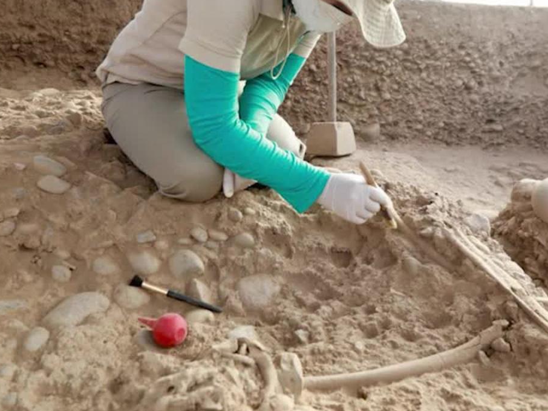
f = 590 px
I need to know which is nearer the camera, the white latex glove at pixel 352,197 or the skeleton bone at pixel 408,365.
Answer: The skeleton bone.
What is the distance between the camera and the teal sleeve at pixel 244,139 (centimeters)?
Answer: About 108.5 cm.
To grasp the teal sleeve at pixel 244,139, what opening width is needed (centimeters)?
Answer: About 8.8 cm.
